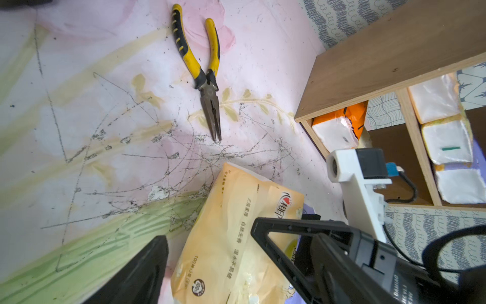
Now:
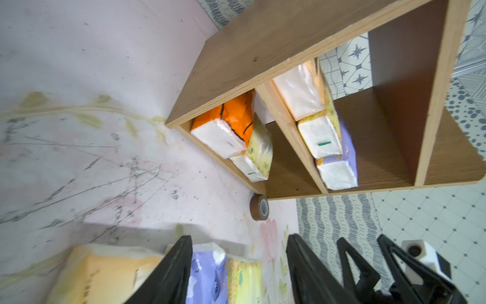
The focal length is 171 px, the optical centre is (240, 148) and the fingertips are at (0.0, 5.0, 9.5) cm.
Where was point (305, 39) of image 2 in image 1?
[459, 52]
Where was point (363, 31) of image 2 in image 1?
out of view
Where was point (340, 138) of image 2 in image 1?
[471, 144]
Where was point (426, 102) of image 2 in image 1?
out of view
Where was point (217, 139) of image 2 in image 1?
[334, 135]
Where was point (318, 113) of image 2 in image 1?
[450, 117]
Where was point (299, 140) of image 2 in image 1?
[421, 143]
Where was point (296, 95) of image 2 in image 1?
[431, 99]
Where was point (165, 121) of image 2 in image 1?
[295, 116]
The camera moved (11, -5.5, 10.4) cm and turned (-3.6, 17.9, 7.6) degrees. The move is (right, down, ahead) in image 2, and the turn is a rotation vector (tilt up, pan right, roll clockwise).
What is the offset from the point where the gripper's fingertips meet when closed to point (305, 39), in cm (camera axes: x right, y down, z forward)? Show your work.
Same point in image 1: (459, 52)
Lens distortion: small
Corrected for the turn = (459, 52) rotated by (3.6, -17.9, -7.6) degrees = (350, 45)
Shift in x = 350 − 305 = 45 px
Pixels from centre = 350 − 240 = 110 px
Depth = (focal length × move right − pixels from centre × move ahead) / shift = (171 × 11 − 110 × 10.4) / 45 = (1881 − 1144) / 45 = 737 / 45 = 16.4 cm
Right of the camera ≈ 6.3 cm
Down from the camera ≈ -9.8 cm
Offset = (right, down, depth) − fingertips = (6.3, -9.8, 16.4) − (0.0, 5.0, 9.5) = (6.3, -14.8, 6.9) cm
Between the fingers? no
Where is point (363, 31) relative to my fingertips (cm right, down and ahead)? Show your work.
Same point in image 1: out of view, so can't triangulate
Depth by eye ≈ 13.6 cm
Right of the camera ≈ 9.9 cm
Down from the camera ≈ -8.7 cm
Offset = (right, down, depth) − fingertips = (9.9, -8.7, 13.6) − (0.0, 5.0, 9.5) = (9.9, -13.7, 4.1) cm
Between the fingers? no
